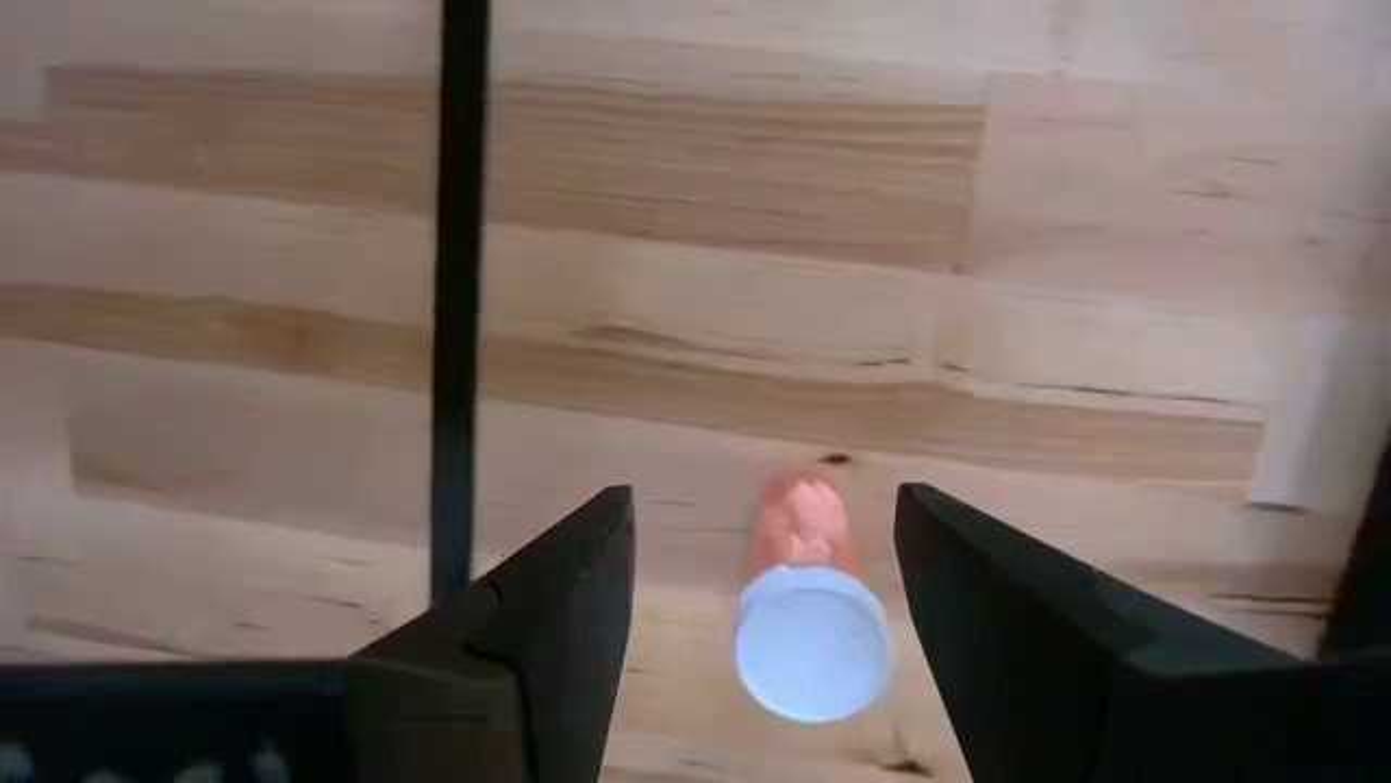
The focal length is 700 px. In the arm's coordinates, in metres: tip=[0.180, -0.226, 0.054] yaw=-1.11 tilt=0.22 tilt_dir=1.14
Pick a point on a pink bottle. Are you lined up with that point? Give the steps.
Pink bottle: at (809, 599)
Spot straight below the gripper: (791, 419)
Offset right in the picture ≈ 0.005 m
Offset up in the picture ≈ -0.016 m
Picture right, in the arm's axes = (cos(yaw), sin(yaw)) = (cos(-1.11), sin(-1.11)) = (0.445, -0.896)
Picture up, in the arm's axes = (-sin(yaw), cos(yaw)) = (0.896, 0.445)
Move = offset right · picture right + offset up · picture up = 0.005 · (0.445, -0.896) + (-0.016) · (0.896, 0.445) = (-0.012, -0.012) m
Target = tip + move = (0.180, -0.226) + (-0.012, -0.012) = (0.168, -0.238) m
Distance to move = √((-0.012)² + (-0.012)²) = 0.017 m
Lined up (within 0.02 m)? 0.017 < 0.02, so yes
